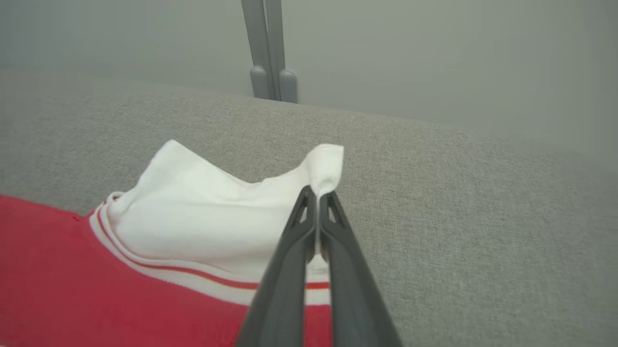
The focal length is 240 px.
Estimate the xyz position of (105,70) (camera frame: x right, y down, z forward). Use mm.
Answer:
(-536, -272, 612)

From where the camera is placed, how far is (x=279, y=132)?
9.20 inches

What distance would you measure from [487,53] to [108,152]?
562 millimetres

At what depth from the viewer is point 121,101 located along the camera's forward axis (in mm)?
253

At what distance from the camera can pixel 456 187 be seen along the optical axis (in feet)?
0.672

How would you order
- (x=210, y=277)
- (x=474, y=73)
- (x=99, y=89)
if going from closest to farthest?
1. (x=210, y=277)
2. (x=99, y=89)
3. (x=474, y=73)

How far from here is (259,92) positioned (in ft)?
1.883

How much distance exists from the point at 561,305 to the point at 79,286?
1.054ft

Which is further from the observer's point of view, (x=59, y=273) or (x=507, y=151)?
(x=507, y=151)

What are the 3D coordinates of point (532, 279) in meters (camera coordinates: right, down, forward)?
(0.158, 0.076, 0.161)

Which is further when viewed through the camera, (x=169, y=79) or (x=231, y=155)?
(x=169, y=79)

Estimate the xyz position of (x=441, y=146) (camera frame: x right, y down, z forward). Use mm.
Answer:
(134, -26, 238)

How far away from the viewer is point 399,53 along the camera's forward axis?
440mm

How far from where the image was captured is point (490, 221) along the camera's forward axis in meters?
0.187

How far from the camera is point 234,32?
0.473m

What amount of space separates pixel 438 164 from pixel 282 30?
0.392 m

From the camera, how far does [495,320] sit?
14.5cm

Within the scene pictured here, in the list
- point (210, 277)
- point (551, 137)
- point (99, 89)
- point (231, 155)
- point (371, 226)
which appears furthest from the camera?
point (551, 137)

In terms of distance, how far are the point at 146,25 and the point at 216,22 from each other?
168 mm

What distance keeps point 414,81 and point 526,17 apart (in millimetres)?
187

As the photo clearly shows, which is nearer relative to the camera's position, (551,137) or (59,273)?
(59,273)

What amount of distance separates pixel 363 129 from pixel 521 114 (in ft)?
1.486

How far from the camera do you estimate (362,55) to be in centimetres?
45.8
